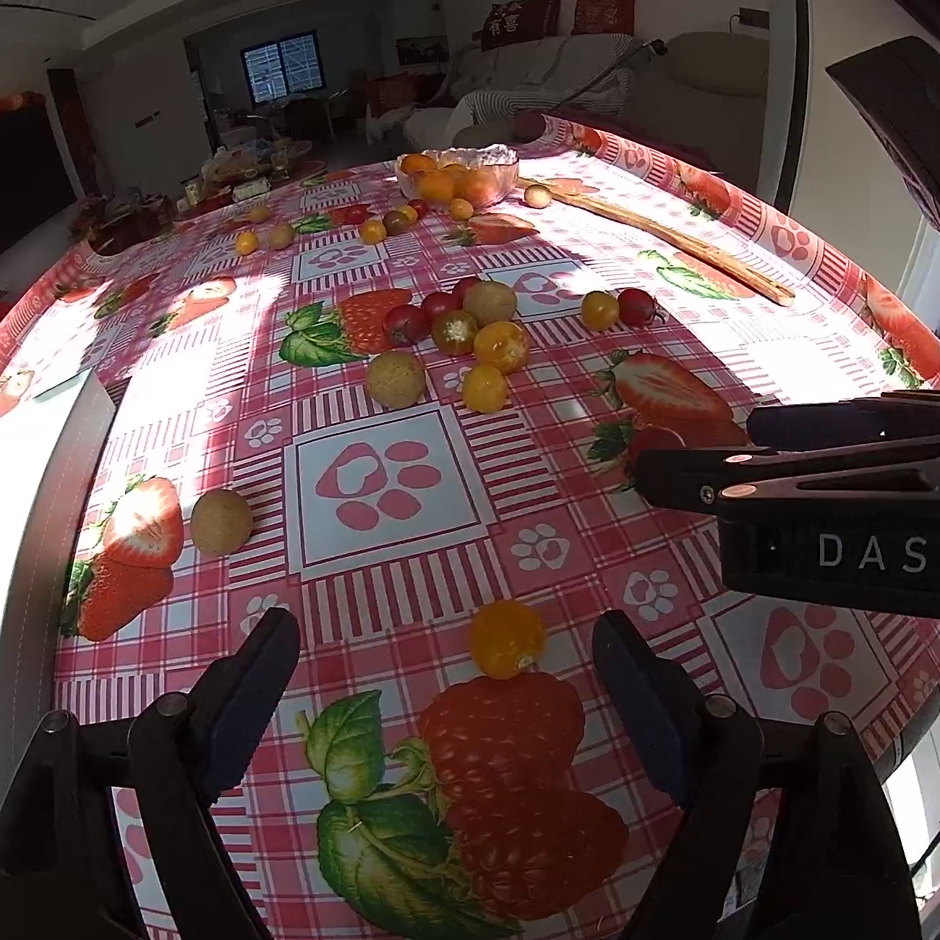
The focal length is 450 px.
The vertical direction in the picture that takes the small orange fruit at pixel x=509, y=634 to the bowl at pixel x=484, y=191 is up.
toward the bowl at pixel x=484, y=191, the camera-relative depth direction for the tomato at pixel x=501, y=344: farther
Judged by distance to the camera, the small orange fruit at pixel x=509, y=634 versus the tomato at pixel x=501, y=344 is closer.
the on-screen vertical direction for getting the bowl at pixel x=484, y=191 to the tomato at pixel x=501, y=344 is down
